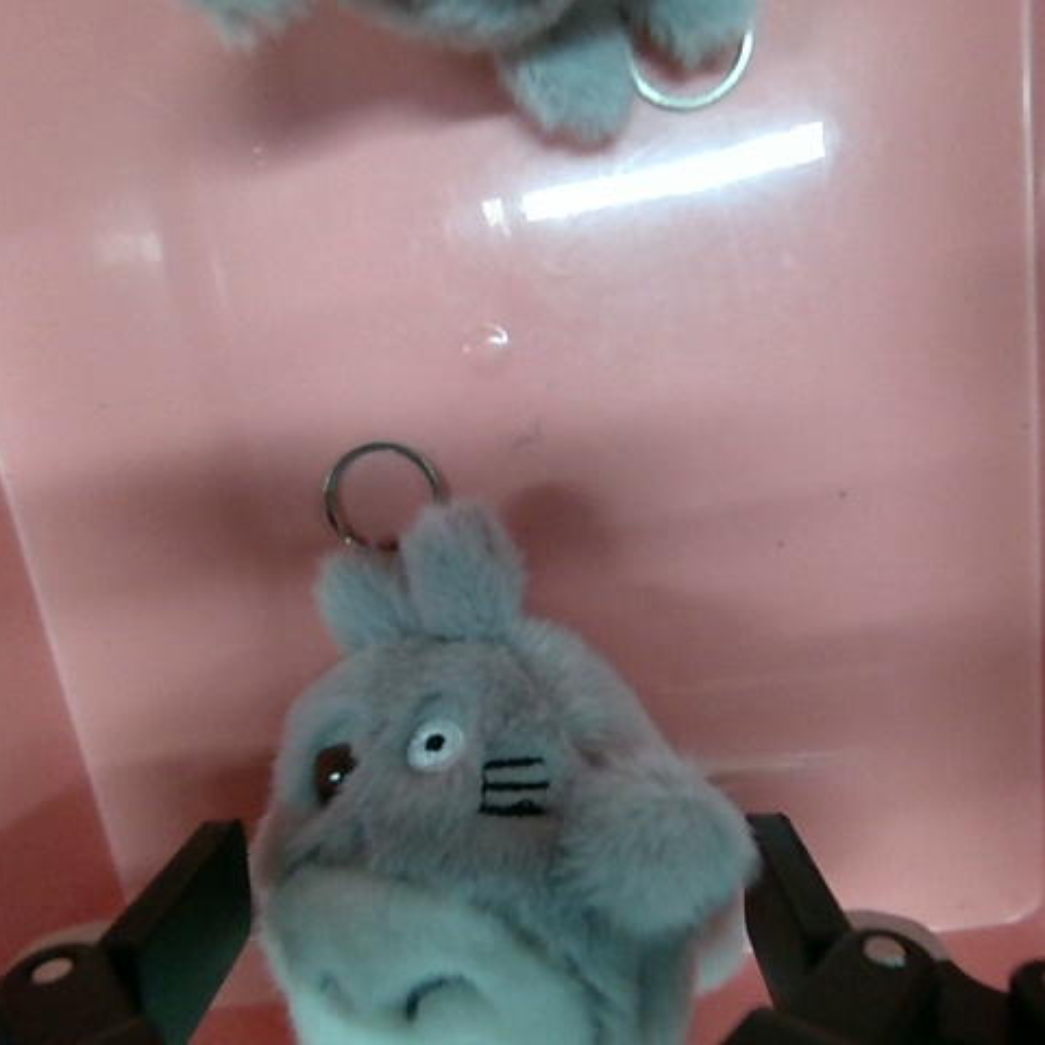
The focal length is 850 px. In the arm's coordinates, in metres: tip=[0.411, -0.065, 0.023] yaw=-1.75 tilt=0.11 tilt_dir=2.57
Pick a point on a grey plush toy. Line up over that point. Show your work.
Grey plush toy: pixel (495, 861)
Where the gripper would land: (496, 832)
Error right in the image ≈ 0.004 m
Error up in the image ≈ 0.017 m (measured parallel to the ground, though from here the point appears below the landing spot)
Image right, in the arm's axes = (cos(yaw), sin(yaw)) = (cos(-1.75), sin(-1.75)) = (-0.178, -0.984)
Image up, in the arm's axes = (-sin(yaw), cos(yaw)) = (0.984, -0.178)
Move = error right × image right + error up × image up = 0.004 × (-0.178, -0.984) + 0.017 × (0.984, -0.178) = (0.016, -0.007) m
New position = tip + move = (0.411, -0.065) + (0.016, -0.007) = (0.427, -0.072) m
Distance to move = √(0.016² + (-0.007)²) = 0.017 m
Lined up before the move (within 0.02 m)? 0.017 < 0.02, so yes
